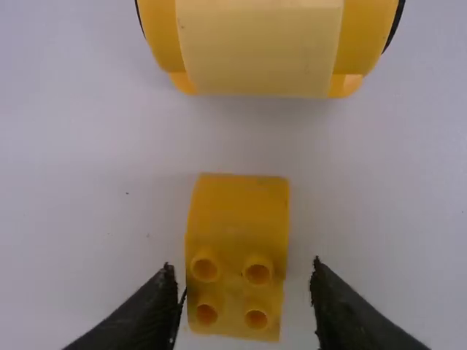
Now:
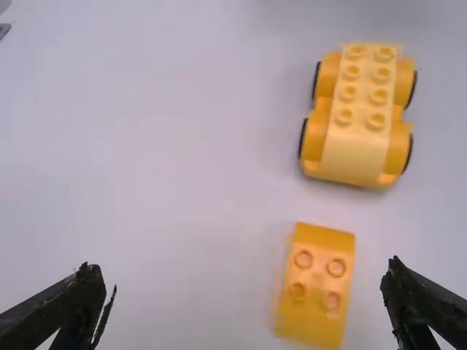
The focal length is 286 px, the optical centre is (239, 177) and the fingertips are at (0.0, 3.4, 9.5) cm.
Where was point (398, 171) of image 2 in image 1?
[368, 64]
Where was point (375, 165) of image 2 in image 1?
[318, 57]
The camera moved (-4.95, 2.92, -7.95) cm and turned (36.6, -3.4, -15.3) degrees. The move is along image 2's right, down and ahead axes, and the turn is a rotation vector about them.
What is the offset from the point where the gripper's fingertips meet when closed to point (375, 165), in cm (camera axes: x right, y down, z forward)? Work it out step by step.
In image 1: (318, 57)
Lens distortion: small
With the camera's turn undone = (318, 57) rotated by (-36.6, 3.4, 15.3) degrees = (338, 272)
Shift in y = 272 - 165 = 107 px
Pixels from centre = 272 - 177 = 95 px
Depth = (focal length * move down - pixels from centre * move ahead) / shift = (286 * 2.92 - 95 * (-7.95)) / 107 = (835.12 - (-755.25)) / 107 = 1590.37 / 107 = 14.9 cm
Right of the camera = (x - centre x) * depth / focal length = (375 - 239) * 14.9 / 286 = 7.1 cm
Down from the camera = (y - centre y) * depth / focal length = (165 - 177) * 14.9 / 286 = -0.6 cm
From the fingertips = (right, down, depth) - fingertips = (7.1, -0.6, 14.9) - (0.0, 3.4, 9.5) = (7.1, -4.0, 5.4) cm
Between the fingers? no
